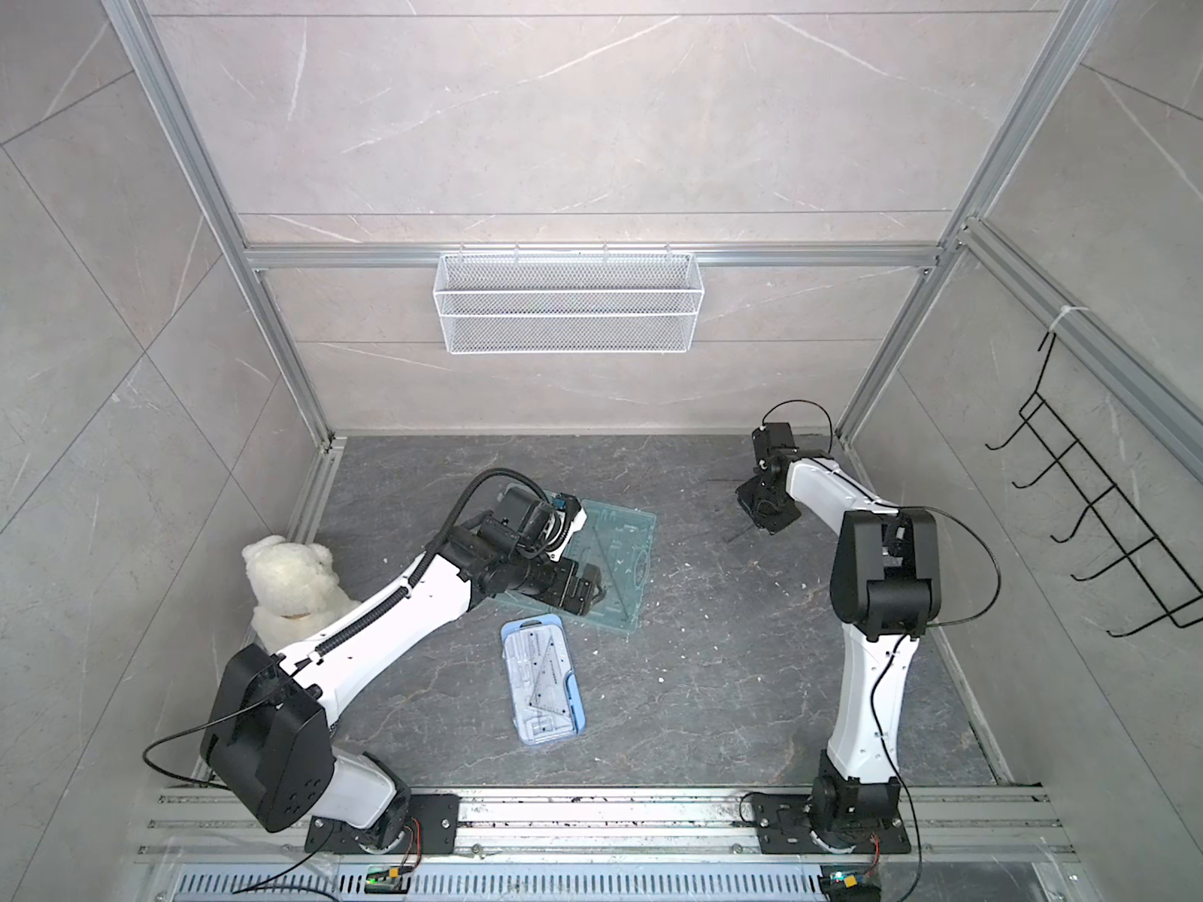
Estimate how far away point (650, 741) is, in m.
0.82
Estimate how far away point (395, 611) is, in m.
0.50
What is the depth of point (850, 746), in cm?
64.2
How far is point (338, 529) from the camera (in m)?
1.07
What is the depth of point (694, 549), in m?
1.04
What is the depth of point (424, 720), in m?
0.85
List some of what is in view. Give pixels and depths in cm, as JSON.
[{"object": "white wire mesh basket", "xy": [632, 310], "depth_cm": 90.0}, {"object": "blue geometry set case", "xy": [547, 699], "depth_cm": 84.9}]
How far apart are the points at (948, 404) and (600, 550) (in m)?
0.67
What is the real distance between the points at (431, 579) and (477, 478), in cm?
14.6
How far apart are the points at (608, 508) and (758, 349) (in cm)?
43.9
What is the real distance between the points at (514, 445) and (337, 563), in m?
0.44
